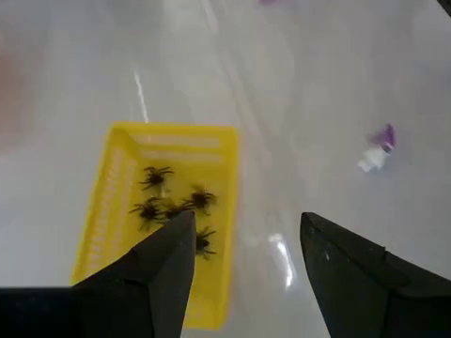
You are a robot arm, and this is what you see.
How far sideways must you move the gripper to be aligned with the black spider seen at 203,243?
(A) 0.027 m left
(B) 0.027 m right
A
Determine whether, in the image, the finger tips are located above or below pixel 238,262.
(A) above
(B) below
A
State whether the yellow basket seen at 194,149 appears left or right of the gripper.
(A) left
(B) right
A
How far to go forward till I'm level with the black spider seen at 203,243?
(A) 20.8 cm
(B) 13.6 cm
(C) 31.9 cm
B
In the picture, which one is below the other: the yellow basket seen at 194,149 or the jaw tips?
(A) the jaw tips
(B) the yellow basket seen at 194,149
A
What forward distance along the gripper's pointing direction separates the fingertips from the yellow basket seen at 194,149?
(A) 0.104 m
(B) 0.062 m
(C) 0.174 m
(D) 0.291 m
C
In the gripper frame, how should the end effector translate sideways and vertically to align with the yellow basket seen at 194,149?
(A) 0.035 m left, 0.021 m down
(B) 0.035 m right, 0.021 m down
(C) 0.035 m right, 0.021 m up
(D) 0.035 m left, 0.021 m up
A
